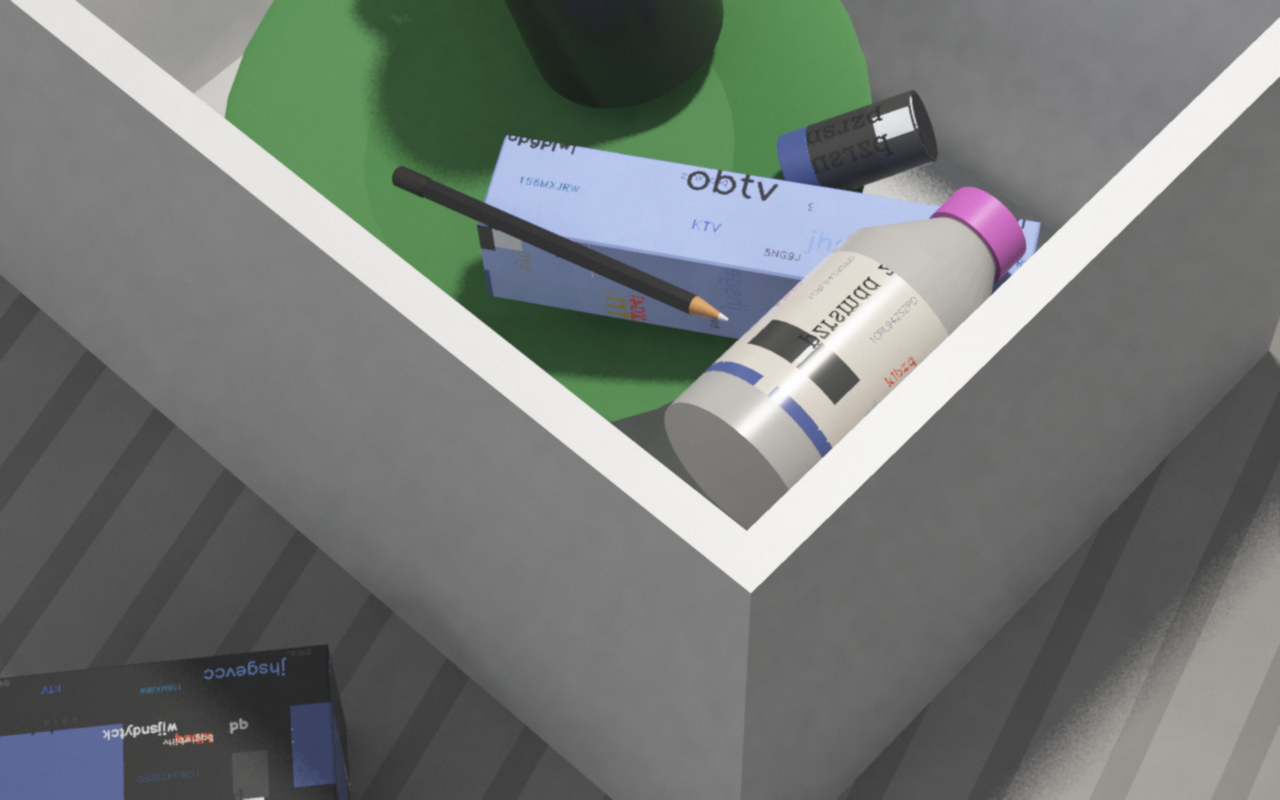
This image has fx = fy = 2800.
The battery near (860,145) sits 0.958 metres from the camera.
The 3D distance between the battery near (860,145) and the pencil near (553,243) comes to 0.117 metres.
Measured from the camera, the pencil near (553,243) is 0.917 metres away.
